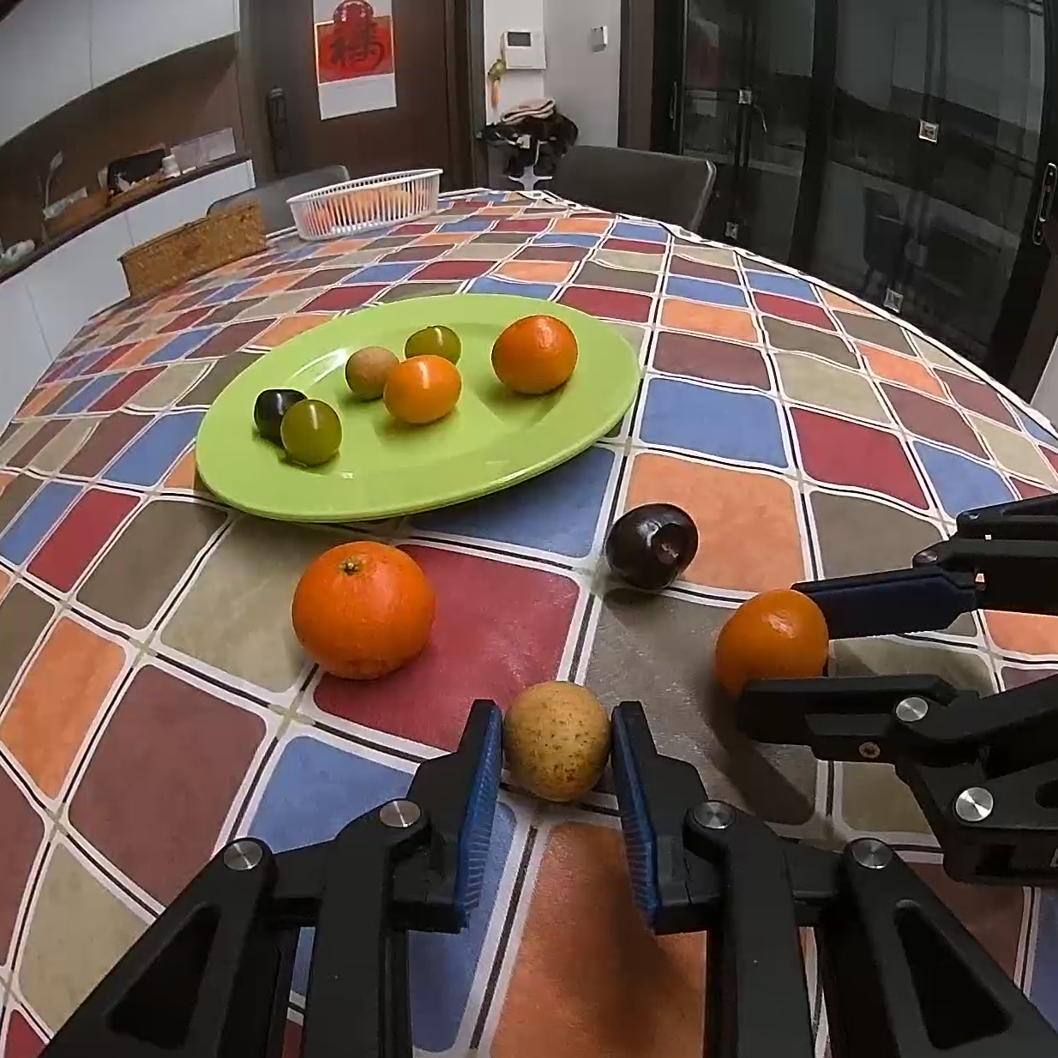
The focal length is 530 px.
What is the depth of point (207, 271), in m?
0.605
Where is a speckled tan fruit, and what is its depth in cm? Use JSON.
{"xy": [558, 753], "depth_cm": 11.0}
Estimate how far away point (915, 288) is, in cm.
95.3
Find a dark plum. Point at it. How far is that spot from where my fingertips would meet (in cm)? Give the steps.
Where the fingertips would meet: at (554, 720), depth ~ 13.1 cm
Dark plum: at (652, 545), depth ~ 15.4 cm
Forward = object depth - fingertip depth = 15.4 - 13.1 = 2.3 cm
Right of the fingertips ~ 2.9 cm
Down from the fingertips ~ -4.6 cm
Straight-line distance = sqrt(forward**2 + right**2 + down**2) = sqrt(2.3**2 + 2.9**2 + (-4.6)**2) = 5.9 cm
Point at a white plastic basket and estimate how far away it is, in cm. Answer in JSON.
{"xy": [365, 202], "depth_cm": 60.2}
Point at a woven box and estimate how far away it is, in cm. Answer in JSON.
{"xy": [194, 245], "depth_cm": 56.2}
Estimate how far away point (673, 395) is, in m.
0.252
